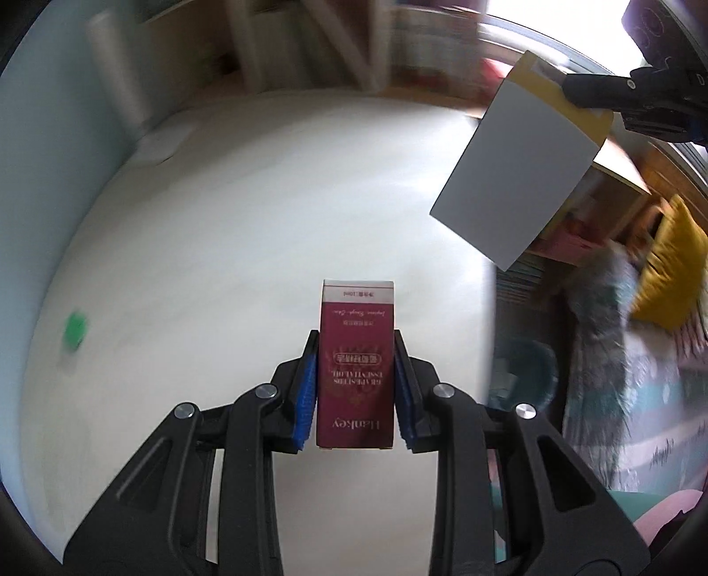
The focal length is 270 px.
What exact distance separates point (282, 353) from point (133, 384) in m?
0.181

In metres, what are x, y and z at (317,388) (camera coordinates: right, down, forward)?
(-0.014, 0.041, 0.097)

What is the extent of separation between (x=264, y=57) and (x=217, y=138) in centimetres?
18.8

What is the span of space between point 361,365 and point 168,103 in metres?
0.757

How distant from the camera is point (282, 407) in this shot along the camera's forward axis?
0.075 m

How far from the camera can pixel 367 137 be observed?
0.347 meters

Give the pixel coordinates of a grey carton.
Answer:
[515,177]

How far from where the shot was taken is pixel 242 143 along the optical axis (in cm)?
36.4

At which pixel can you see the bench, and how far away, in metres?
[265,199], 0.300 metres

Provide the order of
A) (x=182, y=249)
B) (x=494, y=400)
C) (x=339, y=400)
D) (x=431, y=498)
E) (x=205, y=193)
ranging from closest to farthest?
1. (x=339, y=400)
2. (x=431, y=498)
3. (x=182, y=249)
4. (x=205, y=193)
5. (x=494, y=400)

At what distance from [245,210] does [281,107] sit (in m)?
0.258

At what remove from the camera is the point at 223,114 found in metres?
0.429

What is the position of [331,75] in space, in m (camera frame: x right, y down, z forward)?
(-0.043, -0.371, 0.396)

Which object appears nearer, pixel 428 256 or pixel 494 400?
pixel 428 256

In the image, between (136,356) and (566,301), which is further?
(566,301)

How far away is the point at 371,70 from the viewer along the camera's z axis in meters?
0.363

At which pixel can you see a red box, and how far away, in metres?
[356, 367], 0.099 metres

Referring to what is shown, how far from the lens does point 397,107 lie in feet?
1.281

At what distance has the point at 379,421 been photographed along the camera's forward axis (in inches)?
3.60

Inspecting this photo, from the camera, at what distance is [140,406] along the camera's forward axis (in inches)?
7.55
